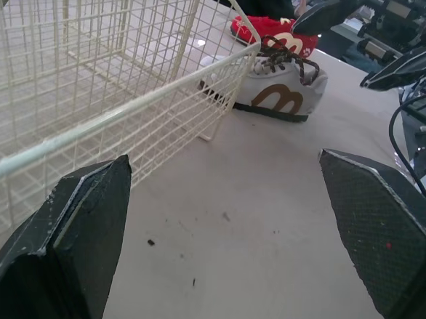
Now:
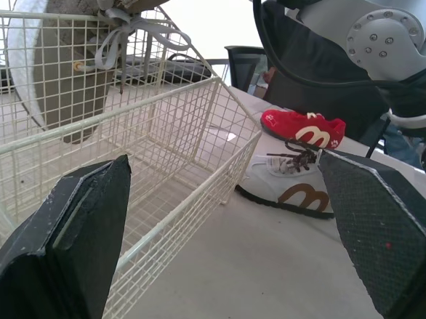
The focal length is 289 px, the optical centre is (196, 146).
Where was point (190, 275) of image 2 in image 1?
[164, 173]
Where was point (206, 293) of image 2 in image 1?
[182, 190]
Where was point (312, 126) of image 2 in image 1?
[285, 32]
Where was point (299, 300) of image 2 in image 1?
[273, 192]
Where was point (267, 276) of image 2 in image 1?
[242, 172]
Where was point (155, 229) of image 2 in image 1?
[123, 104]
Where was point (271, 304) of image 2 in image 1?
[247, 197]
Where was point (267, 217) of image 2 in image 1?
[240, 120]
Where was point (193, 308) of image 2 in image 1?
[169, 203]
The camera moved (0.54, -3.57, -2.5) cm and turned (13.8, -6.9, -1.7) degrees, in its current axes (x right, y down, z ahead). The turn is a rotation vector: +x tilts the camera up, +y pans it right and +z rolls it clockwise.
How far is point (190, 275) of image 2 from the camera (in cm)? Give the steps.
In image 1: (164, 173)
Lens distortion: small
Corrected for the turn = (164, 173) rotated by (-13.8, 6.9, 1.7) degrees = (196, 245)
Shift in y = 245 - 275 = -30 px
Pixels from centre = 245 - 146 = 99 px
Depth = (focal length · move down - pixels from centre · move ahead) / shift = (289 · (-3.57) - 99 · (-2.5)) / (-30) = (-1031.73 - (-247.5)) / (-30) = -784.23 / (-30) = 26.1 cm
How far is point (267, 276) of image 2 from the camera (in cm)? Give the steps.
In image 1: (242, 172)
Lens distortion: small
Corrected for the turn = (242, 172) rotated by (-13.8, 6.9, 1.7) degrees = (280, 249)
Shift in y = 249 - 276 = -27 px
Pixels from centre = 249 - 146 = 103 px
Depth = (focal length · move down - pixels from centre · move ahead) / shift = (289 · (-3.57) - 103 · (-2.5)) / (-27) = (-1031.73 - (-257.5)) / (-27) = -774.23 / (-27) = 28.7 cm
